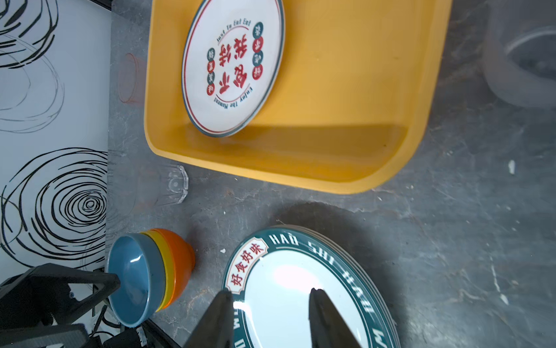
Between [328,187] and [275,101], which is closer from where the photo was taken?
[328,187]

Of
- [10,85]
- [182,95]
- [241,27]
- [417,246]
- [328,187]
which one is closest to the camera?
[328,187]

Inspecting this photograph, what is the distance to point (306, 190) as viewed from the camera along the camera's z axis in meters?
0.257

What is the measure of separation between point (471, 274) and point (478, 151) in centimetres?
8.9

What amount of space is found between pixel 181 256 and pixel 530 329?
0.362 meters

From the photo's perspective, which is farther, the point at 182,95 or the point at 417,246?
the point at 182,95

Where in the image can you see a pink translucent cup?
(127, 79)

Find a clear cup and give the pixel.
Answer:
(173,183)

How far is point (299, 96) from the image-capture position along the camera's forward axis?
25.4 cm

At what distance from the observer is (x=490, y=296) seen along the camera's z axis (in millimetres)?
172

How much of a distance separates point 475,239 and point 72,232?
84.2 cm

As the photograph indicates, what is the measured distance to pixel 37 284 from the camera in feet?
0.696

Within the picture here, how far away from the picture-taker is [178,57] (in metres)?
0.339

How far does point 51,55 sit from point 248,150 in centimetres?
64.1

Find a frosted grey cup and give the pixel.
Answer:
[542, 63]

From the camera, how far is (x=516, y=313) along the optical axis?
164mm

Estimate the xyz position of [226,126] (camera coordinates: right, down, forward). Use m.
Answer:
(-0.070, -0.059, 0.292)

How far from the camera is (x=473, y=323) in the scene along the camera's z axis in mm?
177

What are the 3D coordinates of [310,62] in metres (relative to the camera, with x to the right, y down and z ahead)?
(0.036, -0.116, 0.247)

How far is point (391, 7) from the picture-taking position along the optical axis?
0.204 m
